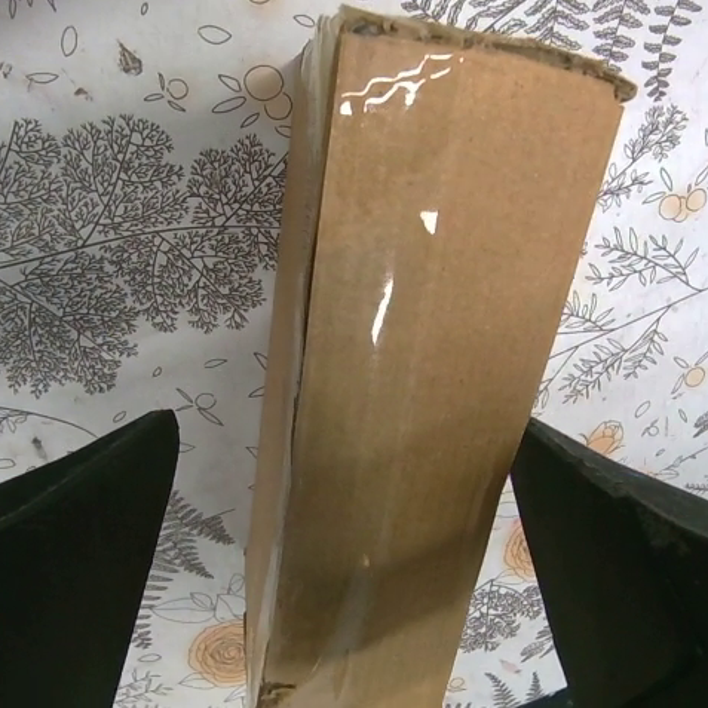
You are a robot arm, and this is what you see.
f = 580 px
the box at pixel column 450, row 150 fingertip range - 0.078 metres
